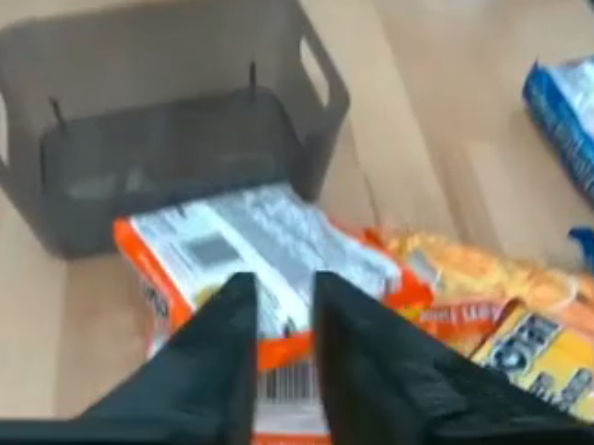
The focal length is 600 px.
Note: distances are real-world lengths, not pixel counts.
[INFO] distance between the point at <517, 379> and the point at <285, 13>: 0.256 metres.
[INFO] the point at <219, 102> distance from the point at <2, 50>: 0.151 metres.
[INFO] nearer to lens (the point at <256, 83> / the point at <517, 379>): The point at <517, 379>.
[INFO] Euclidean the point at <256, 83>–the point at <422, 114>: 0.120 metres.
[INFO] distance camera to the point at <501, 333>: 0.265 metres.
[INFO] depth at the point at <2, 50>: 0.338 metres.
